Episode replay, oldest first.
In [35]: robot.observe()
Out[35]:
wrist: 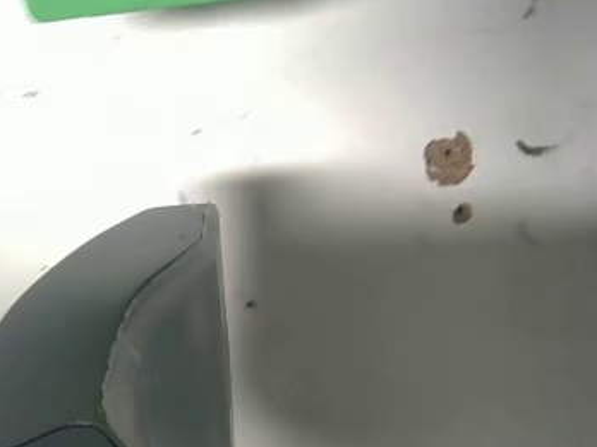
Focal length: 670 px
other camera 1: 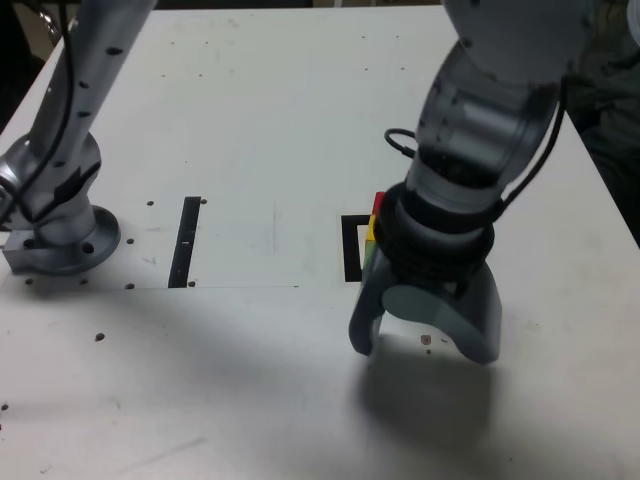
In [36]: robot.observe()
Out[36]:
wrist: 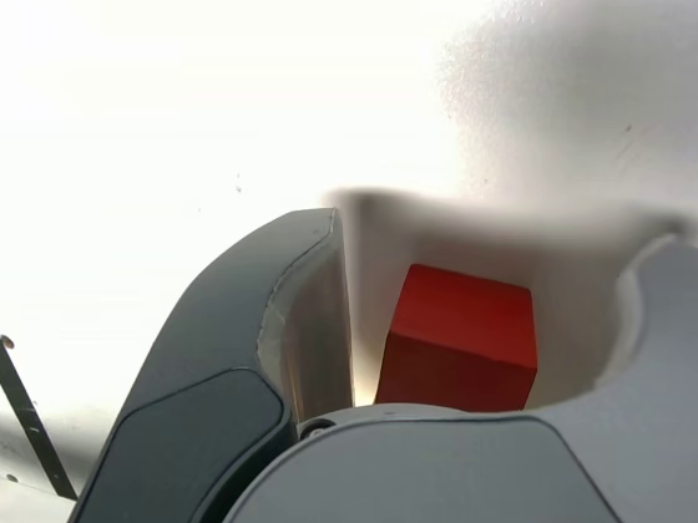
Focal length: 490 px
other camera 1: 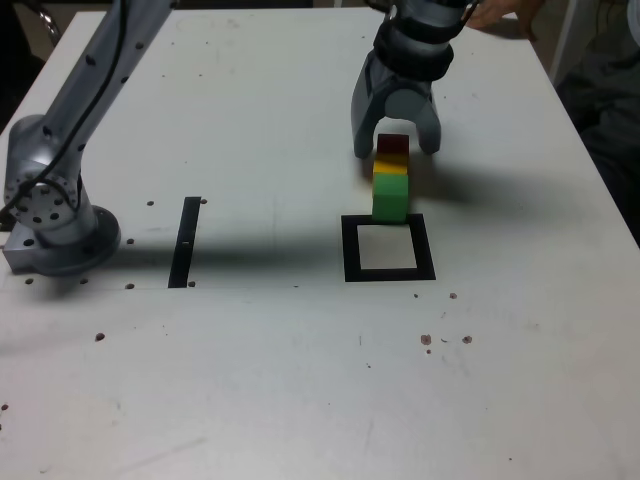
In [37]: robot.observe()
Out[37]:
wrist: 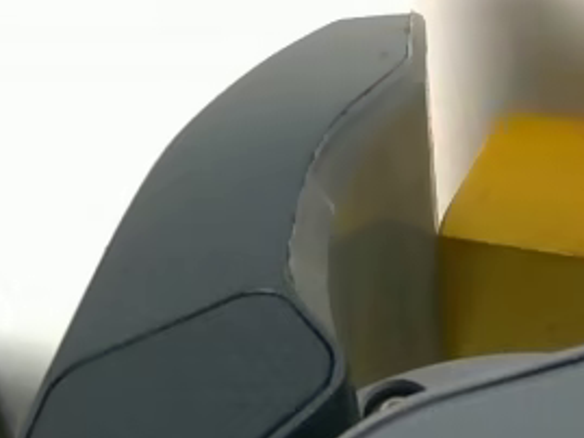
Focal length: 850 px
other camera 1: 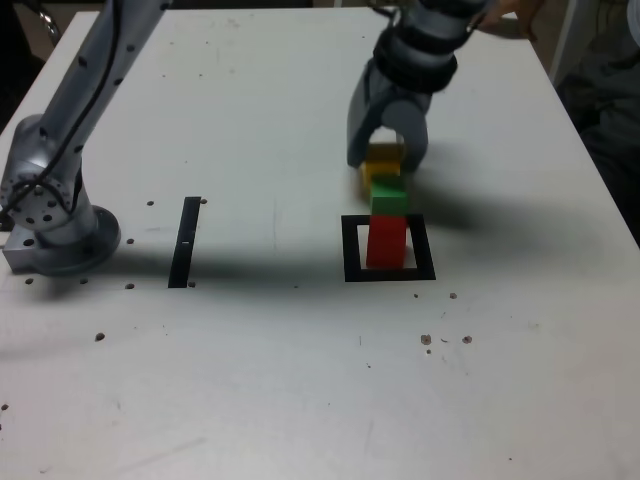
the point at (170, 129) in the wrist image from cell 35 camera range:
6.3 inches
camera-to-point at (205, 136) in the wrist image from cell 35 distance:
6.3 inches
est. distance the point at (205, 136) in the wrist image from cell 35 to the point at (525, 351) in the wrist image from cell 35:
4.0 inches
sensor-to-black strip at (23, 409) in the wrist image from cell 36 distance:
11.4 inches
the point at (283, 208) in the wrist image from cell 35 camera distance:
6.6 inches
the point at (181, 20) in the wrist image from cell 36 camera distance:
5.8 inches
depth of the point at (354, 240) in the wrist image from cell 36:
6.6 inches
